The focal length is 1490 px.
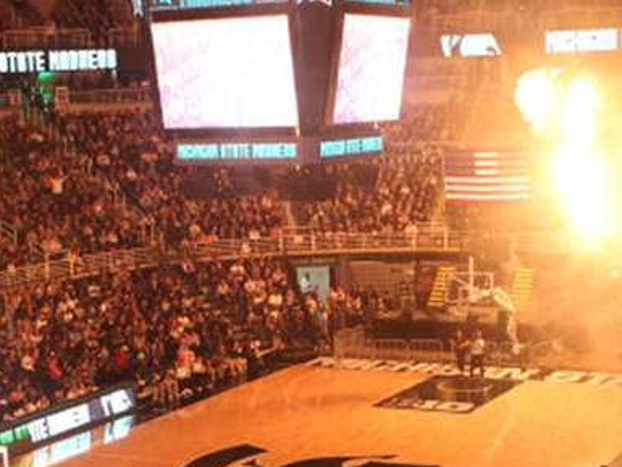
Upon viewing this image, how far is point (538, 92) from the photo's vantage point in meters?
40.3

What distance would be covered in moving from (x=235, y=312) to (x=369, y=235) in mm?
4442

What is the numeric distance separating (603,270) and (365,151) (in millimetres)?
13733

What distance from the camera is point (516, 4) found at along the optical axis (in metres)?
44.2

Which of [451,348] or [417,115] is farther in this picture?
[417,115]

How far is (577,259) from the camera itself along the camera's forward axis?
124 ft

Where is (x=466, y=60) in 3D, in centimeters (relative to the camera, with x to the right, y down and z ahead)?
(476, -530, 4619)

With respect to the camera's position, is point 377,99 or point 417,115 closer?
point 377,99

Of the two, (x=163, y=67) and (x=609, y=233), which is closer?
(x=163, y=67)

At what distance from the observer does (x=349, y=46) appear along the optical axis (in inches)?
964

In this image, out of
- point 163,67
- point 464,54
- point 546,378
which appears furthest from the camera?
point 464,54

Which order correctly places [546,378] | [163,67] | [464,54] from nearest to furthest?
[163,67], [546,378], [464,54]

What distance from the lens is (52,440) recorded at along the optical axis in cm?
2945

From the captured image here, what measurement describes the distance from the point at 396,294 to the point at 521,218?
4.01 m

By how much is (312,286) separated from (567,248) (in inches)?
283

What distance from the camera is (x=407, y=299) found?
39.7m

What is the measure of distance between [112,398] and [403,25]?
10.6 m

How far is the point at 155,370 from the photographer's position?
1305 inches

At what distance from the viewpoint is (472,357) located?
34.0 m

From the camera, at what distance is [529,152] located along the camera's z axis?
35891 millimetres

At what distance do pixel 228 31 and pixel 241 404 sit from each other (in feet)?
34.5

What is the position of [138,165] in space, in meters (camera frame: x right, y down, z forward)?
(-4.82, -1.88, 41.51)

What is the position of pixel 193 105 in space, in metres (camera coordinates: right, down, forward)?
(-2.00, -2.16, 25.33)
